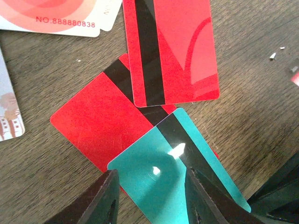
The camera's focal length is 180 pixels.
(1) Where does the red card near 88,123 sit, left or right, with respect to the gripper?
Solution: Left.
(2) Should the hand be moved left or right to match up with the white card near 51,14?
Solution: Left.
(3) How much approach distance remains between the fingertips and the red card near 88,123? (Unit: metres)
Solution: 0.012 m.
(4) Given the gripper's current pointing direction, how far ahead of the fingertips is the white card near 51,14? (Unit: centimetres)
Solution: 2.9 cm.
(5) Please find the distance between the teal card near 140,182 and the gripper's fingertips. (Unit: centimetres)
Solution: 0.9 cm.
